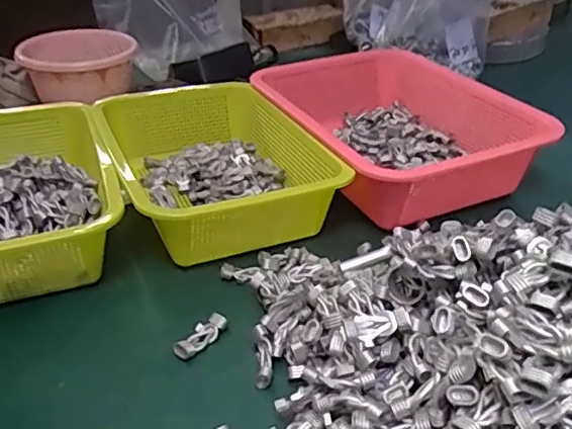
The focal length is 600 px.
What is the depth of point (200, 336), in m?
0.434
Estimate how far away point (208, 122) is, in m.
0.549
